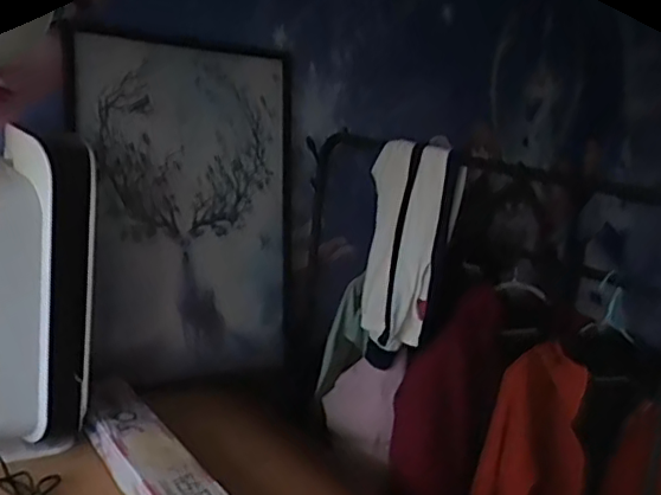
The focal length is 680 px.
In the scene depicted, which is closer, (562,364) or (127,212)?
(562,364)

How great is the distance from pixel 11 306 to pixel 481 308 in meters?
0.884

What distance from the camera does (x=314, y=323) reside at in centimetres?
162.9

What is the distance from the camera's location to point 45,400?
3.764ft

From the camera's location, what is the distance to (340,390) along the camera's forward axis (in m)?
1.473

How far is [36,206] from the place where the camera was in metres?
1.091

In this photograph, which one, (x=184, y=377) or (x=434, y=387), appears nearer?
(x=434, y=387)

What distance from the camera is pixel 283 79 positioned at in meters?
1.671

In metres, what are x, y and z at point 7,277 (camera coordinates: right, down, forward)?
(-0.515, 0.048, 1.093)

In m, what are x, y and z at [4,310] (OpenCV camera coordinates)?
(-0.525, 0.102, 1.101)

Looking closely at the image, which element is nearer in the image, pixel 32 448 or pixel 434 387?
pixel 32 448

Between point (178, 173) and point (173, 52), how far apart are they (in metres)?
0.269

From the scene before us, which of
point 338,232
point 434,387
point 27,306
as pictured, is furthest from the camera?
point 338,232

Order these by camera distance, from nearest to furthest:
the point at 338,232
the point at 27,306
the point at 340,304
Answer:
the point at 27,306
the point at 340,304
the point at 338,232

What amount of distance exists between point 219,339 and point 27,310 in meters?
0.491

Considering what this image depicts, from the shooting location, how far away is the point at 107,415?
1239 mm

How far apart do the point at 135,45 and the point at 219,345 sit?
2.212 feet

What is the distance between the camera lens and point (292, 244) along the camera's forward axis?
5.392 feet

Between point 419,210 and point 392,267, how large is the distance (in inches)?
4.91

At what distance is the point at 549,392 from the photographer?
1.210 meters

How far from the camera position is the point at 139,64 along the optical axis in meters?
1.474

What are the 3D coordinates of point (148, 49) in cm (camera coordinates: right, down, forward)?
(-39.4, -43.0, 148.3)

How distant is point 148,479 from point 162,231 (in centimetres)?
58.3
